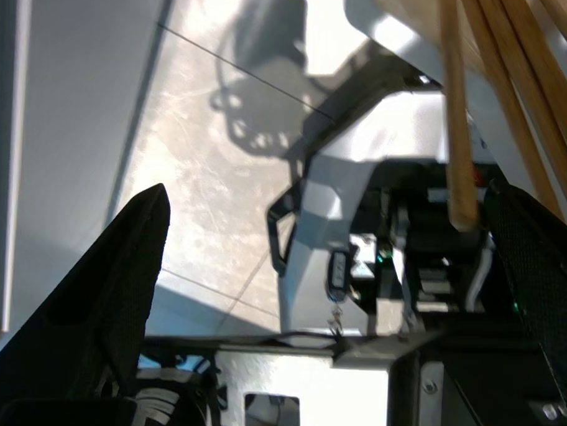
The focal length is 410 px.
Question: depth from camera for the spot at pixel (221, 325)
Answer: About 47.5 inches.

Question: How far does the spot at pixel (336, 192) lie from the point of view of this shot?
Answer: About 23.9 inches.

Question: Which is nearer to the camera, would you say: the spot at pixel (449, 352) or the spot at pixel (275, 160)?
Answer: The spot at pixel (449, 352).

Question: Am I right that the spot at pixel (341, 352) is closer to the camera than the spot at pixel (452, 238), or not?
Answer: Yes.

